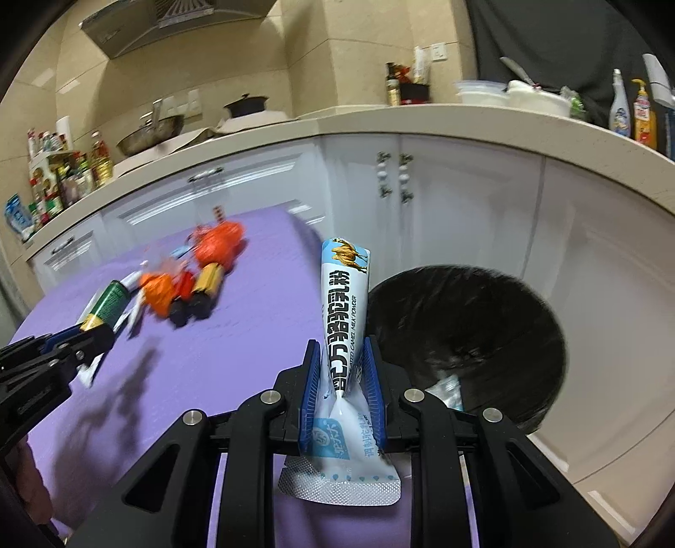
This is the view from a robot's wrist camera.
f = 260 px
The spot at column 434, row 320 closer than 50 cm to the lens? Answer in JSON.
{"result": true}
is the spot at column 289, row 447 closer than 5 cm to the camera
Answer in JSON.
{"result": false}
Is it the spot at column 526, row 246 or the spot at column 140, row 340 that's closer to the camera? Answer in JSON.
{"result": "spot at column 140, row 340"}
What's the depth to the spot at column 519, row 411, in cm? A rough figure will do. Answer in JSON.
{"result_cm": 23}
